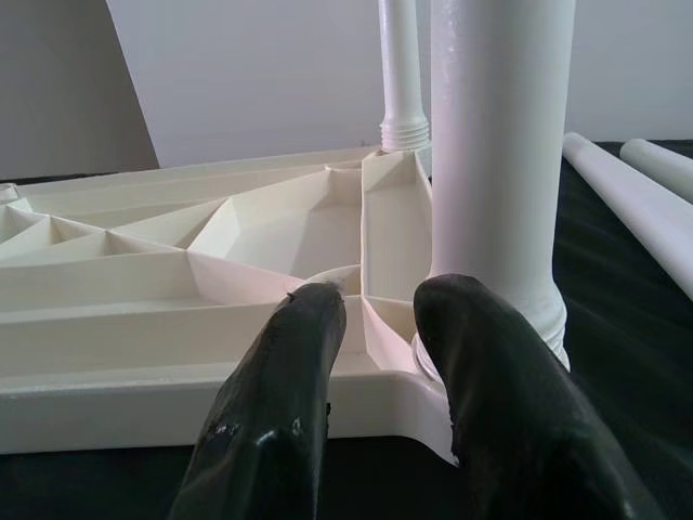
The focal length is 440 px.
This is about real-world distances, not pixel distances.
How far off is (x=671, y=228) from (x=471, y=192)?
200mm

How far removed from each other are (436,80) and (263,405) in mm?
91

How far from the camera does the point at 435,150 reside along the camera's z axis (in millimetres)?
123

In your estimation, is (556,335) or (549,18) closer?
(549,18)

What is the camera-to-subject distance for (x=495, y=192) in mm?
115

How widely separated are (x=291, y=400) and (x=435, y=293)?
0.040 meters

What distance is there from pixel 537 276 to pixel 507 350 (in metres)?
0.066

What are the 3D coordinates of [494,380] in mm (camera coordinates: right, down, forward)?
(23, 20, 66)

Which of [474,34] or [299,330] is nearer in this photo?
[299,330]

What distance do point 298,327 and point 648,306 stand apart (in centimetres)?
21.7

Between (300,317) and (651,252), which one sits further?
(651,252)

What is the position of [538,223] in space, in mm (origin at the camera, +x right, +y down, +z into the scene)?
(52, -7, 117)

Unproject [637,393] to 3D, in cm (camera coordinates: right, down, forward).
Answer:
(11.2, 5.5, 16.6)

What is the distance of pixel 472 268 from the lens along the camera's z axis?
124 millimetres

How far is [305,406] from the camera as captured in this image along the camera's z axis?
0.204ft

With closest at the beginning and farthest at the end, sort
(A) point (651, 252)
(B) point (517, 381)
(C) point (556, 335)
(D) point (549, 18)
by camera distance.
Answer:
1. (B) point (517, 381)
2. (D) point (549, 18)
3. (C) point (556, 335)
4. (A) point (651, 252)

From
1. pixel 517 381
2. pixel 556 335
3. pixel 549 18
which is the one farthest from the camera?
pixel 556 335

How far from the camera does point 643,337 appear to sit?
19.7 centimetres

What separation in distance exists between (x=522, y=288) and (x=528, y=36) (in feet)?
0.214

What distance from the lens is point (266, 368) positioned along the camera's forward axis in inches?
2.56

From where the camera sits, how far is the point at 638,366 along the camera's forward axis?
180 millimetres

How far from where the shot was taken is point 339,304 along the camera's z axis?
0.296 ft

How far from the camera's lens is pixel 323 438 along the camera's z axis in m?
0.066
